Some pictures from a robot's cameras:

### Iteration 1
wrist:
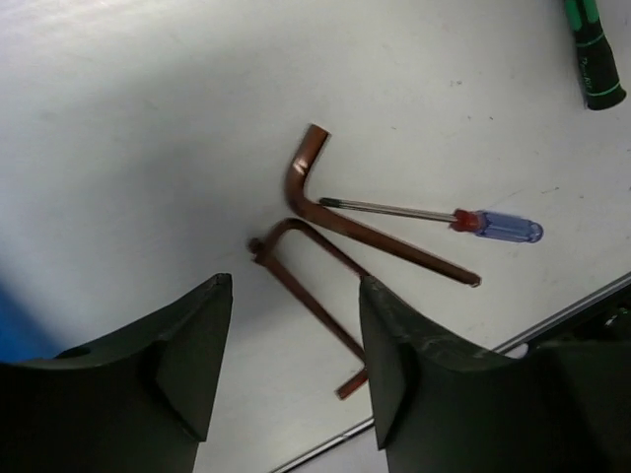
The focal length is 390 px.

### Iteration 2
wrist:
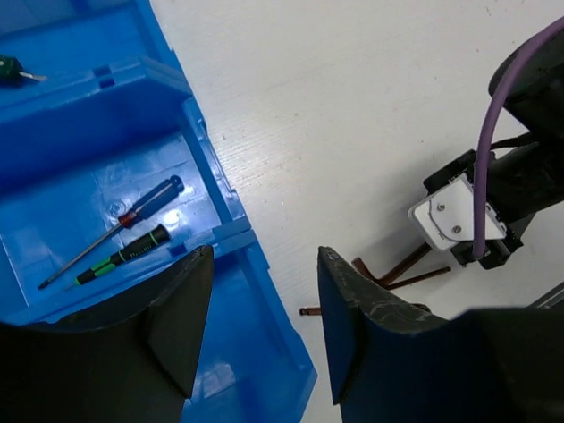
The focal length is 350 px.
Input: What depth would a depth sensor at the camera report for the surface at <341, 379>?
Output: roughly 89 mm
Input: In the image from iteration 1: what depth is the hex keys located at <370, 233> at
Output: roughly 235 mm
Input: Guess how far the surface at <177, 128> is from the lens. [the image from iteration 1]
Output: roughly 176 mm
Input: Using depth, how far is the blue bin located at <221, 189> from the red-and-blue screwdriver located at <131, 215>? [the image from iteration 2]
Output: roughly 98 mm
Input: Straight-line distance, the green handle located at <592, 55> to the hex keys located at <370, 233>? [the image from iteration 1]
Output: roughly 165 mm
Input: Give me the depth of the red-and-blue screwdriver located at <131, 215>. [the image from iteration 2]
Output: roughly 348 mm
